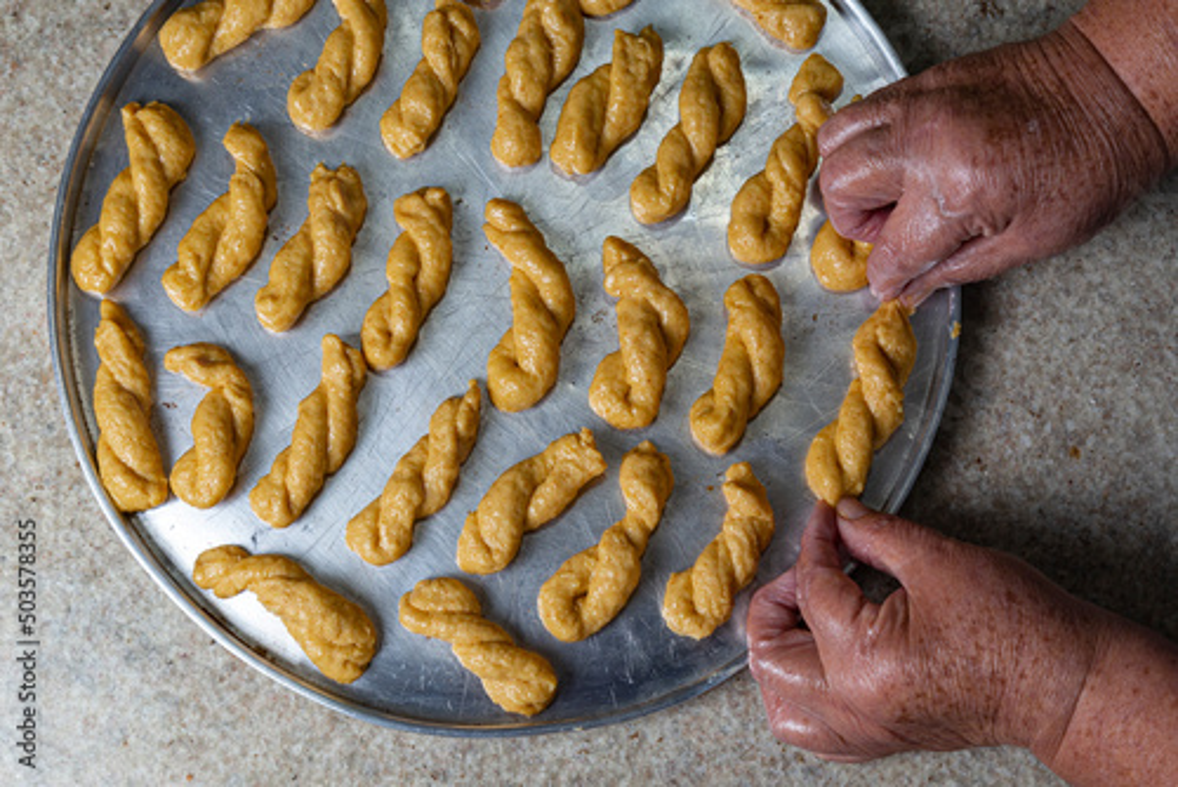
the raw cookie dough @ 528,312 width (real)	28mm
3D distance between the twisted dough cookie @ 126,415 and the raw cookie dough @ 528,312	177mm
the twisted dough cookie @ 126,415 maximum length	89mm
longest extent of the raw cookie dough @ 528,312	86mm
